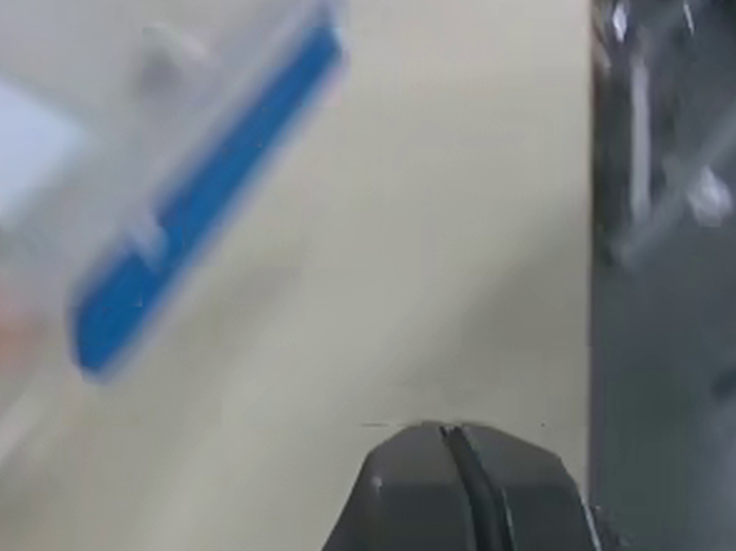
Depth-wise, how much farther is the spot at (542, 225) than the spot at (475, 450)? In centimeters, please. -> 26.0 cm.
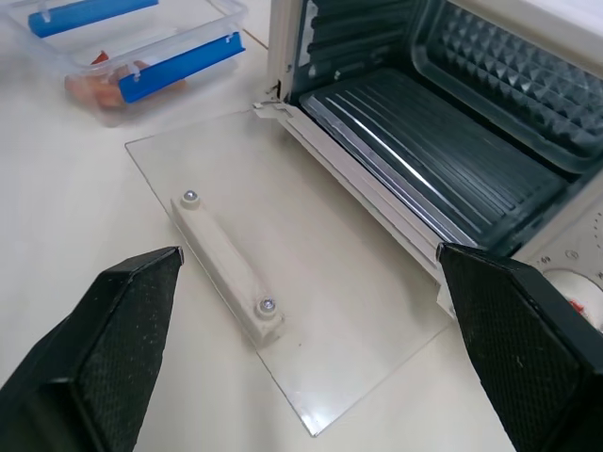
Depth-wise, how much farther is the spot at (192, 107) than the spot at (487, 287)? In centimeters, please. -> 29.2 cm.
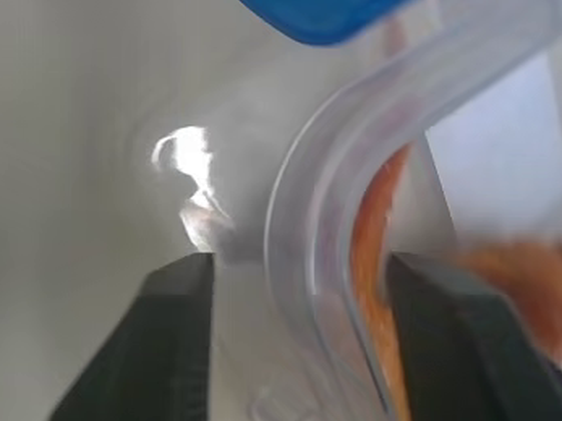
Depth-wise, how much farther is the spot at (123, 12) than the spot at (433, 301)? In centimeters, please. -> 3.6 cm.
